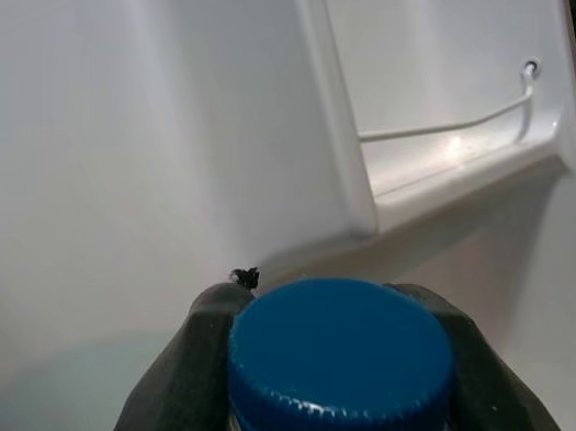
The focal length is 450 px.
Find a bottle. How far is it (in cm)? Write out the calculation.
Location: (341, 364)
Edge pixels: (229, 395), (449, 395)
Apparent size = 449 - 229 = 220 px
Physical size: about 2.9 cm
Distance = focal length * physical size / apparent size = 450 * 2.9 / 220 = 5.9 cm
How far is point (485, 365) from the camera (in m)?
0.067
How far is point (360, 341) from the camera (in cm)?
6.1
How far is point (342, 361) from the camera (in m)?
0.058
